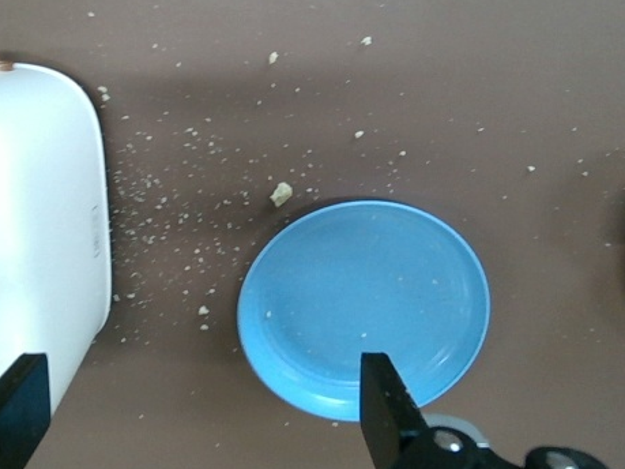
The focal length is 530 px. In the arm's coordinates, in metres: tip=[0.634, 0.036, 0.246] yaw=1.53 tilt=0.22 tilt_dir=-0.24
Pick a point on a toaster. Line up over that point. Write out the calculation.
Toaster: pixel (4, 227)
Where the gripper would land: (240, 146)
Offset right in the image ≈ -0.110 m
Offset up in the image ≈ 0.004 m
Image right, in the arm's axes = (cos(yaw), sin(yaw)) = (cos(1.53), sin(1.53)) = (0.041, 0.999)
Image up, in the arm's axes = (-sin(yaw), cos(yaw)) = (-0.999, 0.041)
Move = offset right × image right + offset up × image up = -0.110 × (0.041, 0.999) + 0.004 × (-0.999, 0.041) = (-0.009, -0.110) m
New position = tip + move = (0.634, 0.036) + (-0.009, -0.110) = (0.625, -0.074) m
Length of the move = √((-0.009)² + (-0.110)²) = 0.110 m
Lined up before moving (within 0.02 m)? 0.110 ≥ 0.02, so no
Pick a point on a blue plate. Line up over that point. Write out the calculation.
Blue plate: pixel (361, 277)
Where the gripper would land: (240, 146)
Offset right in the image ≈ 0.096 m
Offset up in the image ≈ -0.109 m
Image right, in the arm's axes = (cos(yaw), sin(yaw)) = (cos(1.53), sin(1.53)) = (0.041, 0.999)
Image up, in the arm's axes = (-sin(yaw), cos(yaw)) = (-0.999, 0.041)
Move = offset right × image right + offset up × image up = 0.096 × (0.041, 0.999) + (-0.109) × (-0.999, 0.041) = (0.113, 0.091) m
New position = tip + move = (0.634, 0.036) + (0.113, 0.091) = (0.747, 0.127) m
Length of the move = √(0.113² + 0.091²) = 0.145 m
Lined up before moving (within 0.02 m)? 0.145 ≥ 0.02, so no
